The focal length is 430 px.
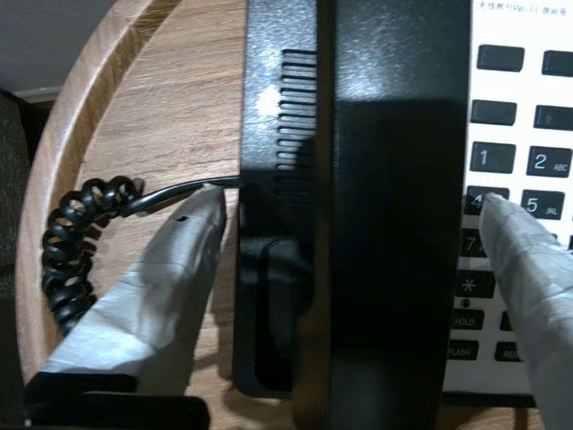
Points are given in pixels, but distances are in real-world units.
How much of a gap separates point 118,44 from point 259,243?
0.383 ft

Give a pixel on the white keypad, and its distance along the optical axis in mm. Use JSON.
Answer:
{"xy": [568, 159], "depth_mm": 130}

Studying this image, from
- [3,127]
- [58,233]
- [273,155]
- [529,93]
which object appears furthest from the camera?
[3,127]

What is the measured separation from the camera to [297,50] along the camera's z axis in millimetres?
155

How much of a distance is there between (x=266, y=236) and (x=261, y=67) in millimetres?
62

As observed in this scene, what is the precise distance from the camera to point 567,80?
0.127 m

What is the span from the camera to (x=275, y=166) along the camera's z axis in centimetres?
16.0

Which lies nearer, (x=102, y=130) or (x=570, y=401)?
(x=570, y=401)

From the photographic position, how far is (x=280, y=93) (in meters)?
0.157

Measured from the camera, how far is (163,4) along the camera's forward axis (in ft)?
0.663

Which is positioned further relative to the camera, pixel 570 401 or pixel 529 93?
pixel 529 93

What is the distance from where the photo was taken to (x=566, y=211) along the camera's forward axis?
0.437ft

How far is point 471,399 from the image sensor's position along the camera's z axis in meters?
0.155

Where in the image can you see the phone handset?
(392, 198)

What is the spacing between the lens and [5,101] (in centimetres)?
65.1

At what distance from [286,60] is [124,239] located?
0.112 m

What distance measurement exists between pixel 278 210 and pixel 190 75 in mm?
88

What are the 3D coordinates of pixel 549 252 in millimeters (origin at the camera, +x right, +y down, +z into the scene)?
(53, 8, 82)

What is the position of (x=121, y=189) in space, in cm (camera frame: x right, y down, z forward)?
(-7.1, -1.1, 19.0)
